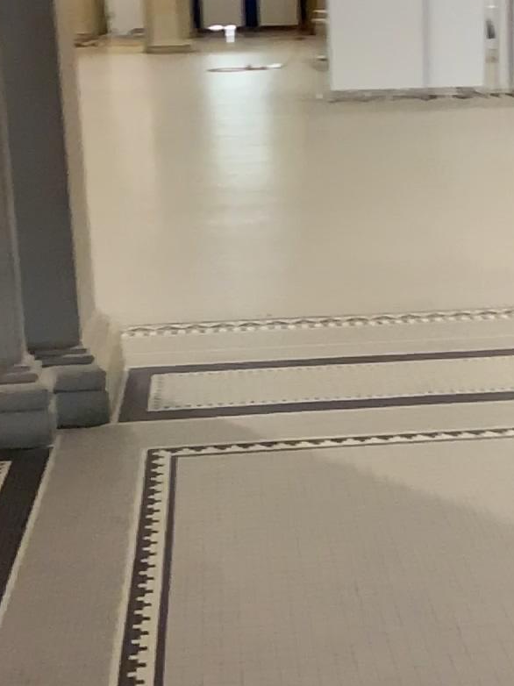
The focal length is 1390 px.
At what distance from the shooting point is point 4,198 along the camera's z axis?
4.87 m

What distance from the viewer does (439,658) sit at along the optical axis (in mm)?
3193

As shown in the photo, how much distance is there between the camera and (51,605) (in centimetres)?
359

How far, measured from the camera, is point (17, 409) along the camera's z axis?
4887 millimetres

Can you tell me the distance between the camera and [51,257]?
4.97 m

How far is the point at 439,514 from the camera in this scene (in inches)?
159

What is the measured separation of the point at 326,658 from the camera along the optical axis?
3229 millimetres

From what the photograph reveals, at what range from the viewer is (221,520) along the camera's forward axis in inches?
160
